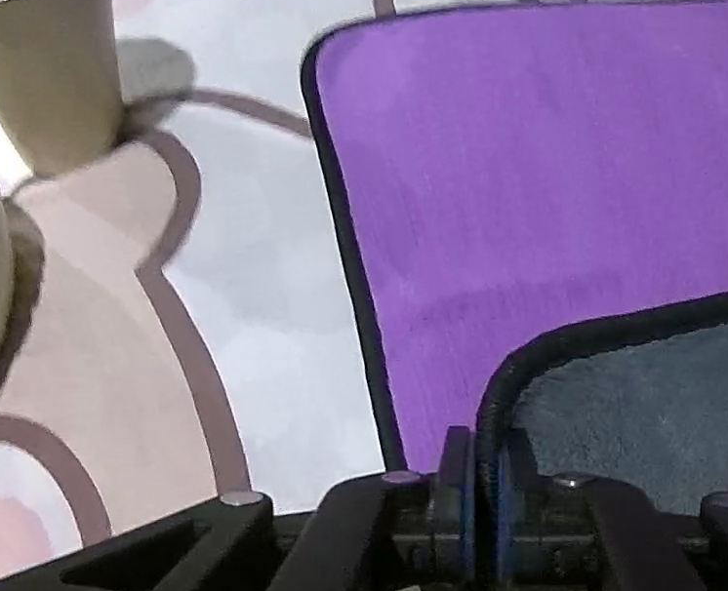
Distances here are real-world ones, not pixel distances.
- Can you measure the spot at pixel (x=592, y=83) to the spot at pixel (x=0, y=551)?
- 0.330 m
- Please report the distance between the lens and the spot at pixel (x=439, y=510).
- 0.104 m
- Say whether the spot at pixel (x=105, y=196) is located less than 0.7 m from the camera that shot this. True or false?
- true
- Work out how far the spot at pixel (x=15, y=493) is from the camera's viewpoint.
- 0.228 m
- How much extra distance from the camera does the spot at pixel (x=592, y=83) have compared with the spot at pixel (x=46, y=15)?
- 0.093 m
- The spot at pixel (x=0, y=551) — depth?
- 0.215 m
